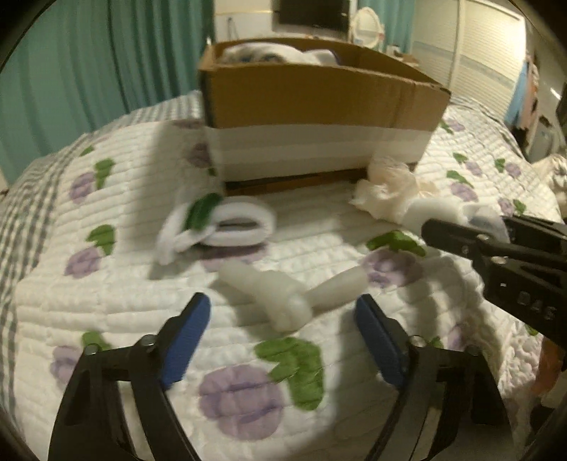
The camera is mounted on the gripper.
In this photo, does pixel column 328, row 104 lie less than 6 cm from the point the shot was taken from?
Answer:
no
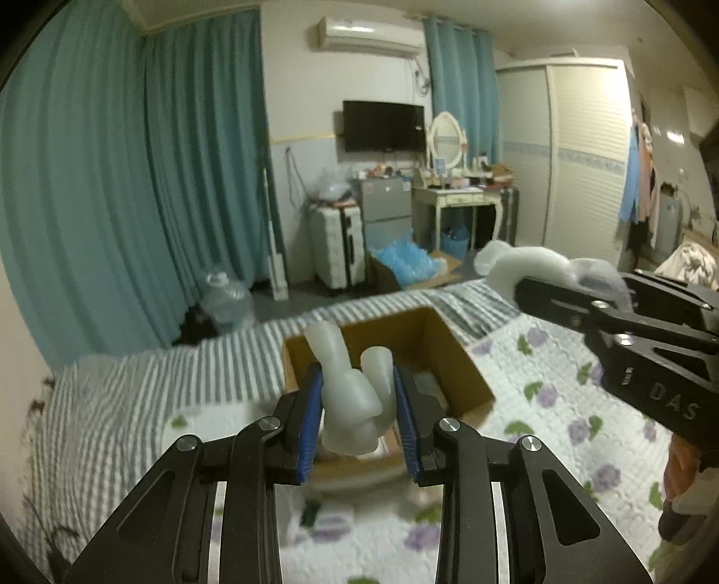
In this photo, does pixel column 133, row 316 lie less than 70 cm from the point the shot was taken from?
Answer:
no
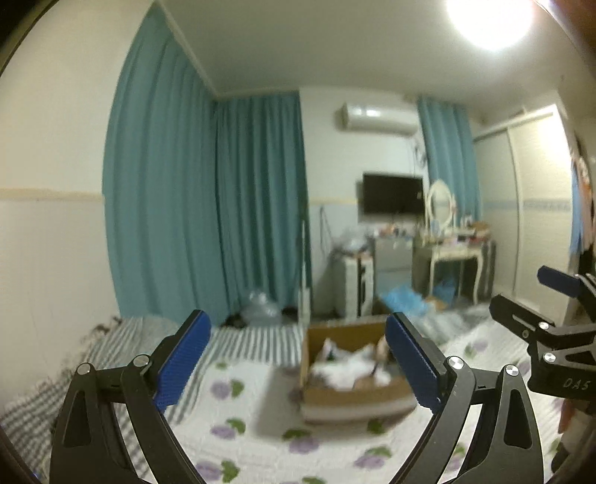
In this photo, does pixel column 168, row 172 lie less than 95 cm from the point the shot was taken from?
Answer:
no
